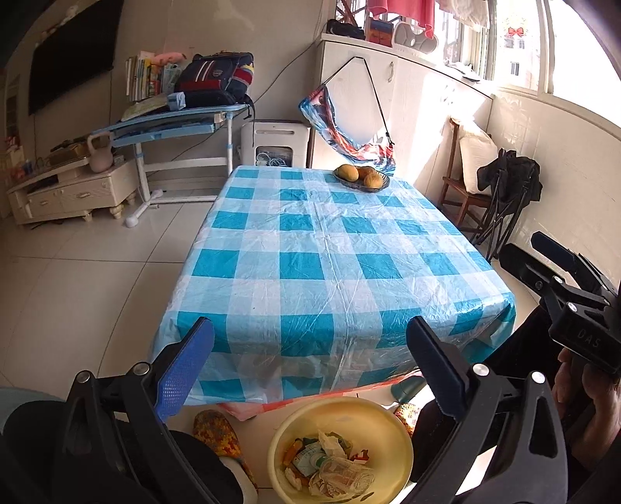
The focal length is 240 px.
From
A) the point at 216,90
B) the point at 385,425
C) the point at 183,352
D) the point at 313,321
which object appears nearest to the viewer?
the point at 183,352

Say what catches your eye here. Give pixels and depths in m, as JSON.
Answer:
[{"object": "yellow basin", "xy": [392, 430], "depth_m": 0.297}]

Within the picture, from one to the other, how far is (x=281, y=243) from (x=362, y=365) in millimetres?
204

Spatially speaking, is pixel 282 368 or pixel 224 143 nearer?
pixel 282 368

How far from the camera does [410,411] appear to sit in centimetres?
47.2

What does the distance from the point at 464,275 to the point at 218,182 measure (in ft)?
4.940

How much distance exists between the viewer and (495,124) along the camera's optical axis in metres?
1.075

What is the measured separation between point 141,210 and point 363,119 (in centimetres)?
138.5

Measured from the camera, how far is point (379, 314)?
250 millimetres

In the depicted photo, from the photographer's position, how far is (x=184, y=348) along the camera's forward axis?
0.266 ft

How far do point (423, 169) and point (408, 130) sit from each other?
0.946 ft

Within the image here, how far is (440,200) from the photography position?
1412 millimetres

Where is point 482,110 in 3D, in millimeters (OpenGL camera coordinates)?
(1161, 943, -1067)

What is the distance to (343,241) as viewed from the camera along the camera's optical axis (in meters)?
0.367

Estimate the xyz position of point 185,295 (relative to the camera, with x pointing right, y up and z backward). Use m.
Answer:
(-0.141, -0.050, -0.244)

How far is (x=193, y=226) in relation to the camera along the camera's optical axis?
1.128m

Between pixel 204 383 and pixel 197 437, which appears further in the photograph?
pixel 197 437

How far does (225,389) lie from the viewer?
26.4cm
